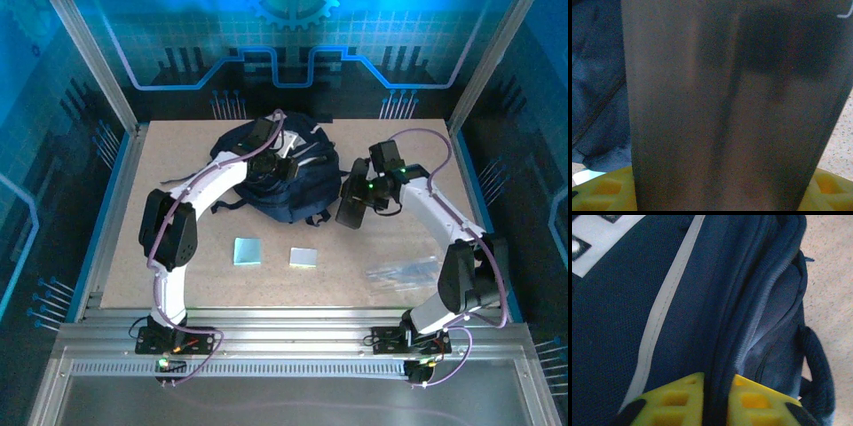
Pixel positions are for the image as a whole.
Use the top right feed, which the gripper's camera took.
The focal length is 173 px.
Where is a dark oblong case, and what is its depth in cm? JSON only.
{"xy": [725, 110], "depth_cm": 5.4}
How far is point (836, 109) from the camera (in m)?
0.054
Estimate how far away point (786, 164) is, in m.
0.061
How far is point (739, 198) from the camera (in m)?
0.068
